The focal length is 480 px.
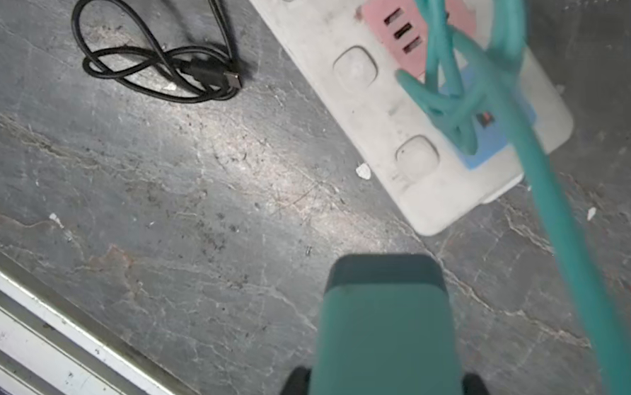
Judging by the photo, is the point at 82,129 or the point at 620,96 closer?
the point at 620,96

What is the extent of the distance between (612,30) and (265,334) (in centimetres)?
22.0

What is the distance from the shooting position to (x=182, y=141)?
0.241 metres

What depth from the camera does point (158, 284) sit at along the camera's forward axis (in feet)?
0.885

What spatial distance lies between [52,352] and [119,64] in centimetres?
15.5

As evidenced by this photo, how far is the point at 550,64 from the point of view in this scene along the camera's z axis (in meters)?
0.195

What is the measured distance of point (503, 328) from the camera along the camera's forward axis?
0.243m

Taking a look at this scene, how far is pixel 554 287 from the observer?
0.755ft

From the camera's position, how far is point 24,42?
23.9 centimetres

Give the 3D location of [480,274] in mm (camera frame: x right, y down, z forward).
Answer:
(83, 35, 235)

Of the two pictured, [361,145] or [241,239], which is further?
[241,239]

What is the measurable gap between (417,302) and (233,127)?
15.9 cm

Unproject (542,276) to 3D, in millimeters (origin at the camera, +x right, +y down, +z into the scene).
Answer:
(113, 37, 229)

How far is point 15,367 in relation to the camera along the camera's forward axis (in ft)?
1.005

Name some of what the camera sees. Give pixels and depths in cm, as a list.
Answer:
- pink socket [398, 27]: 15.9 cm
- teal plug [384, 336]: 9.0 cm

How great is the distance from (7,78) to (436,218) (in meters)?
0.211

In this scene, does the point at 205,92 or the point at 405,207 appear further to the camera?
the point at 205,92

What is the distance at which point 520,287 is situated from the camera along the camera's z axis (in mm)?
234
